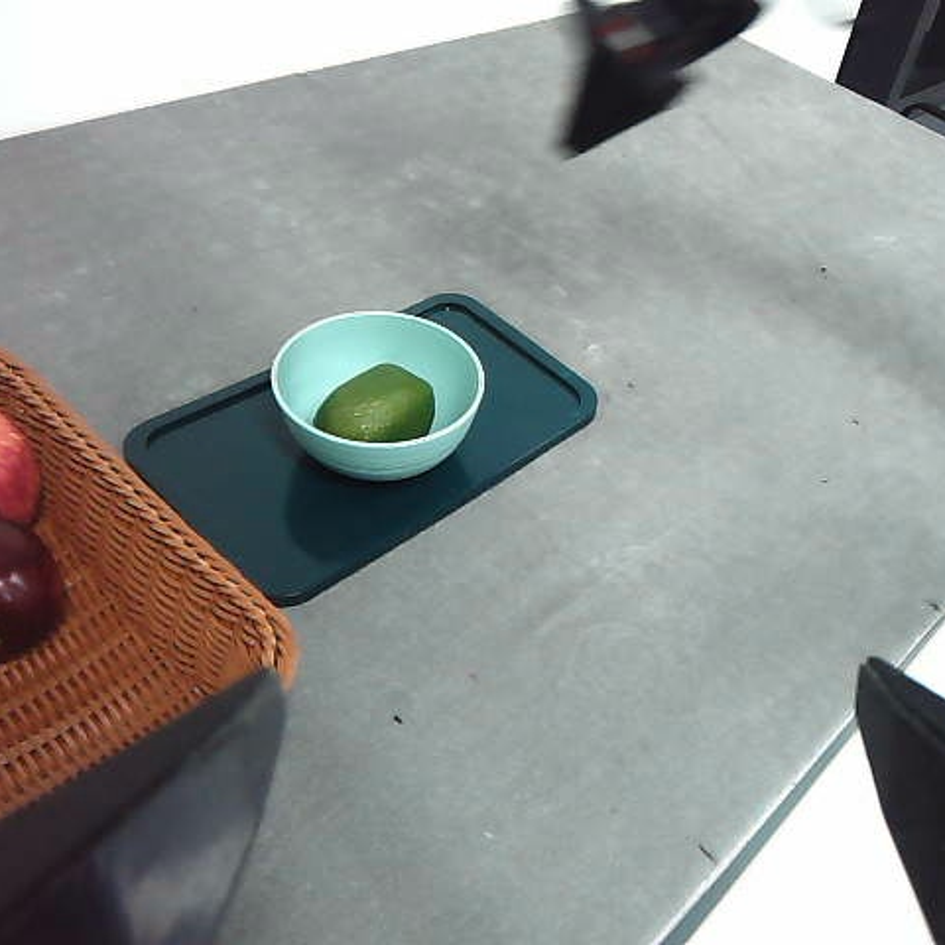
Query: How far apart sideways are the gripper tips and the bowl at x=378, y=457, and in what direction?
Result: 0.109 m to the left.
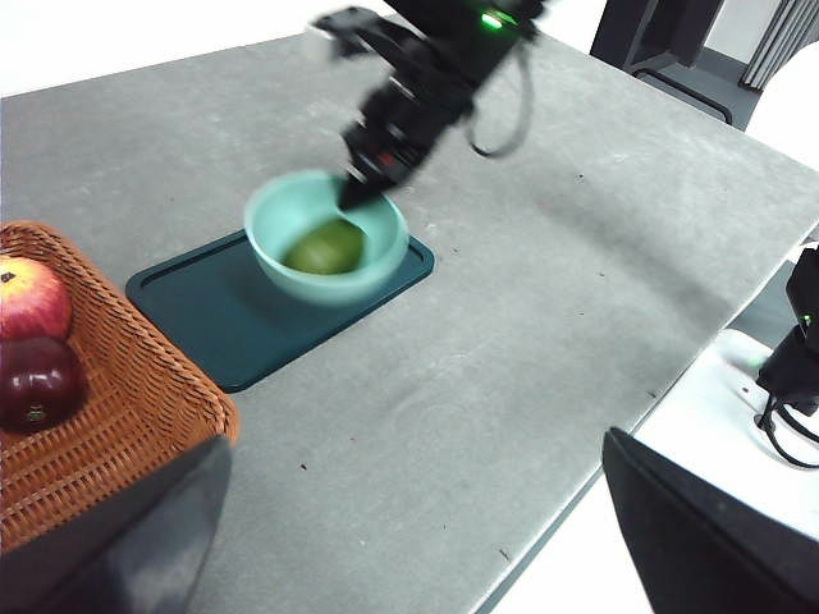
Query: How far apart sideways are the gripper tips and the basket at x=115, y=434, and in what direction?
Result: 0.219 m to the left.
